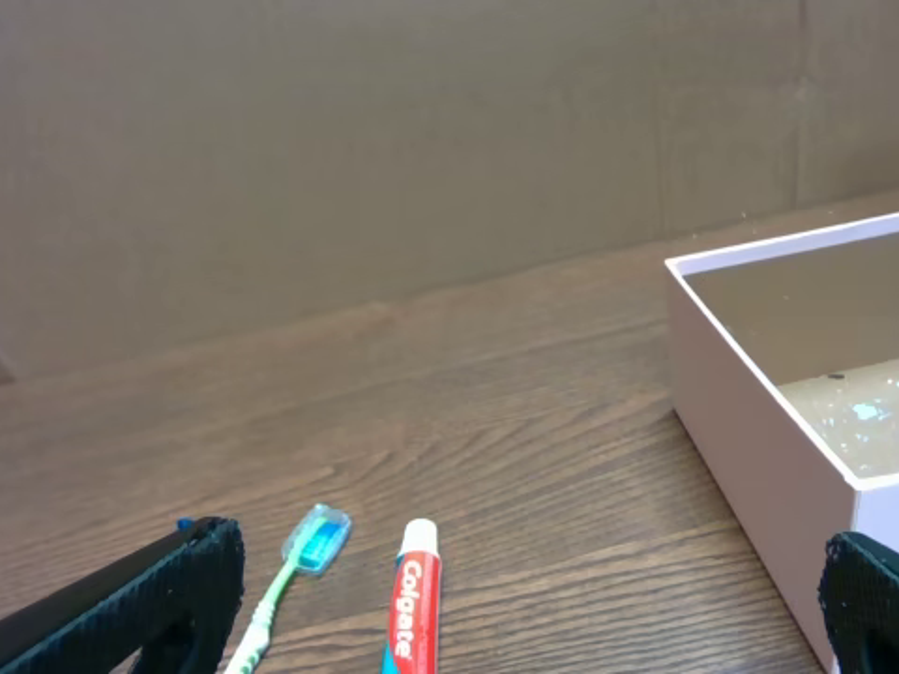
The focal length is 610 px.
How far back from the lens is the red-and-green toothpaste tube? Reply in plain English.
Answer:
Along the camera's viewing axis, the red-and-green toothpaste tube is 0.258 m out.
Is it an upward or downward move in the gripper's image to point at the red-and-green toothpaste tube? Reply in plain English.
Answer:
Going by the hand-eye camera, the hand must shift toward the red-and-green toothpaste tube down.
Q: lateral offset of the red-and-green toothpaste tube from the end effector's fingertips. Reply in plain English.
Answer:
The side-to-side move that centers the gripper on the red-and-green toothpaste tube is 0.054 m left.
